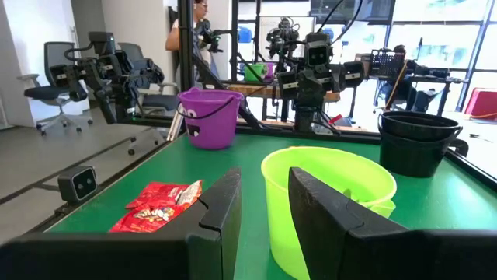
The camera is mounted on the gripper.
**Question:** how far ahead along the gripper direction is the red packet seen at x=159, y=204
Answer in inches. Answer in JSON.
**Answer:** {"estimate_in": 9.0}

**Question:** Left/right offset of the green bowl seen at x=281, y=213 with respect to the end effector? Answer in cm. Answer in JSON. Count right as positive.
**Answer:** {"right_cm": 2.4}

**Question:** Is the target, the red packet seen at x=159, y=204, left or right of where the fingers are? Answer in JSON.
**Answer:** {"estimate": "left"}

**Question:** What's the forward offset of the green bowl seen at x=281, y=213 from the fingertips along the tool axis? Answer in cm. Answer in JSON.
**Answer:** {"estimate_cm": 12.1}

